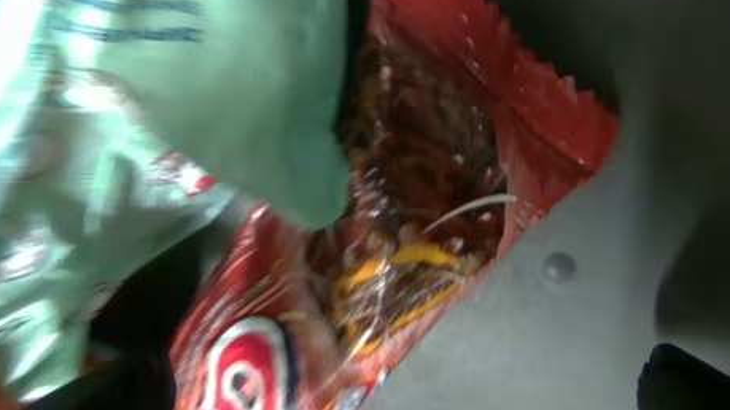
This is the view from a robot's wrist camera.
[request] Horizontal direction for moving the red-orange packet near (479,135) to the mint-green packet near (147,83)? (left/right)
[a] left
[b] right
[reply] a
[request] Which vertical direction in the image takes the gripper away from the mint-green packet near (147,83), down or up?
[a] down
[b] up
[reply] a
